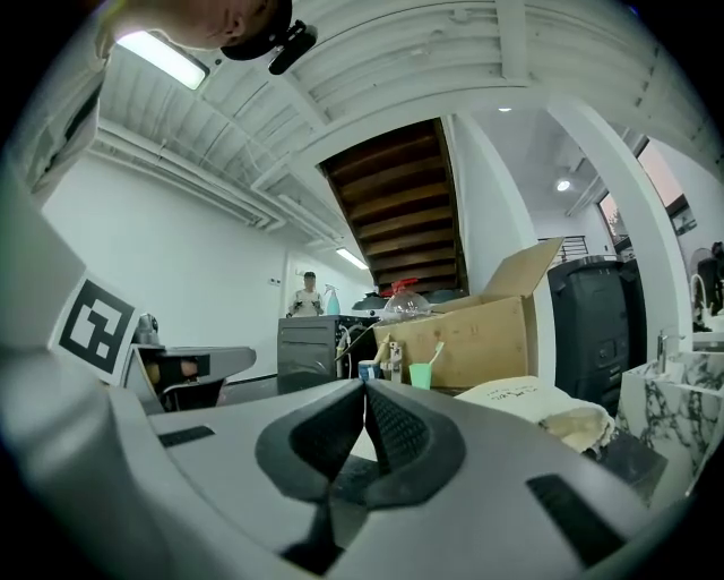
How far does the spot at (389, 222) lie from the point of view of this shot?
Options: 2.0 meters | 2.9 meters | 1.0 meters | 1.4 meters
2.0 meters

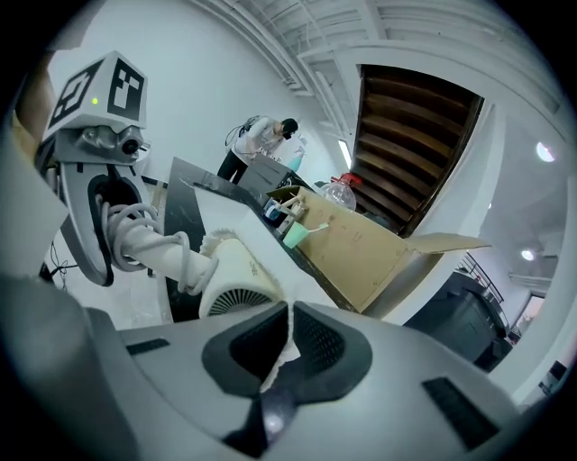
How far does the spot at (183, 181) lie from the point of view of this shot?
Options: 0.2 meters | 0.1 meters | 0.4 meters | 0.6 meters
0.4 meters

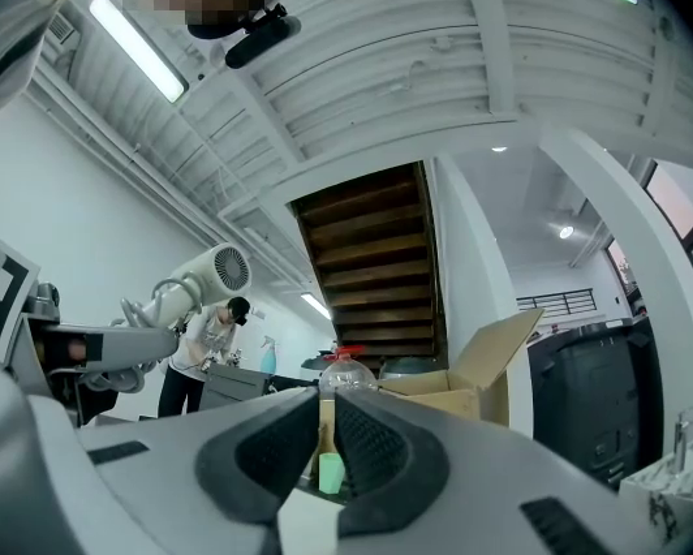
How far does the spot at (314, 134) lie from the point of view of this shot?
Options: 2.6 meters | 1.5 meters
1.5 meters

